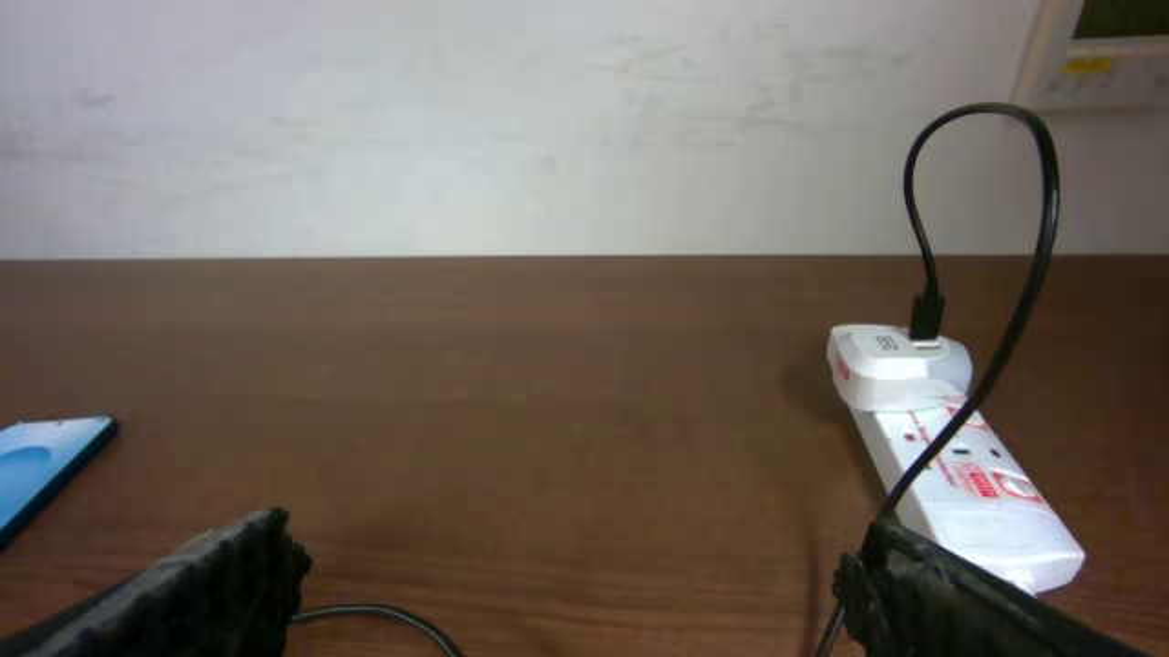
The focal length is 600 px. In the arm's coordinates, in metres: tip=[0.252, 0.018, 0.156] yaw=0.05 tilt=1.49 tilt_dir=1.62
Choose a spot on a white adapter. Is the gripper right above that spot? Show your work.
White adapter: pixel (976, 508)
Spot straight below the gripper: below the picture
Offset right in the picture ≈ 0.180 m
Offset up in the picture ≈ 0.135 m
Picture right, in the arm's axes = (cos(yaw), sin(yaw)) = (cos(0.05), sin(0.05)) = (0.999, 0.050)
Picture up, in the arm's axes = (-sin(yaw), cos(yaw)) = (-0.050, 0.999)
Move = offset right · picture right + offset up · picture up = 0.180 · (0.999, 0.050) + 0.135 · (-0.050, 0.999) = (0.173, 0.144) m
Goal = tip + move = (0.252, 0.018) + (0.173, 0.144) = (0.425, 0.162) m
Distance to move = √(0.173² + 0.144²) = 0.225 m
Lined up (within 0.02 m)? 0.225 ≥ 0.02, so no
